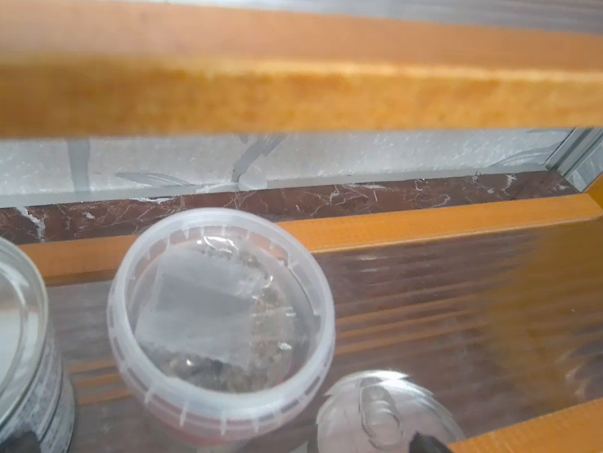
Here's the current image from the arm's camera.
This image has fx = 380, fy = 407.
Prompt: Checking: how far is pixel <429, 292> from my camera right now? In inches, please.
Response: around 9.5 in

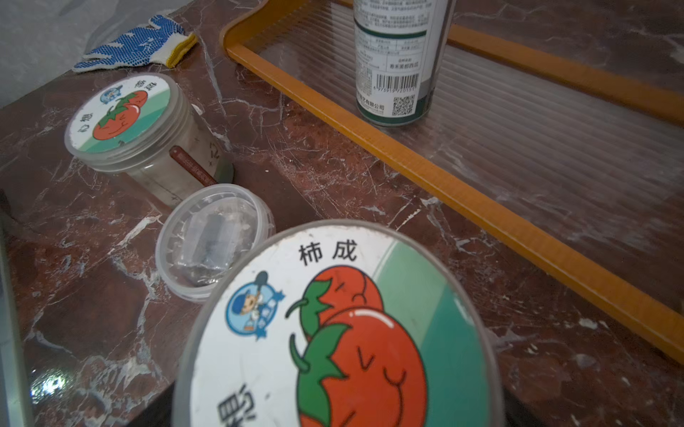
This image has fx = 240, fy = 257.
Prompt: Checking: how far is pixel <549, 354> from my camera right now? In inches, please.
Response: around 5.8 in

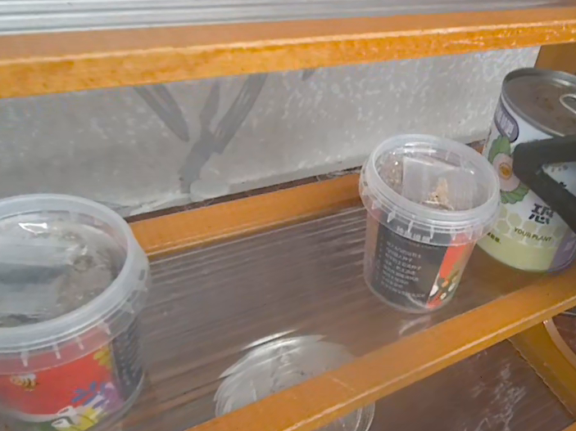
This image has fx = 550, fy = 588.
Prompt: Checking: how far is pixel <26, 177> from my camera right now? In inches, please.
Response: around 22.3 in

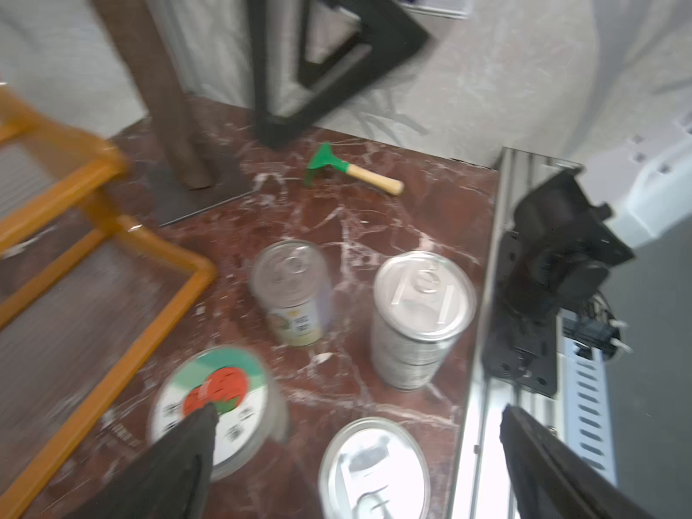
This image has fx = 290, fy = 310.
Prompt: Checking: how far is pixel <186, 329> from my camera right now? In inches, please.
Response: around 13.4 in

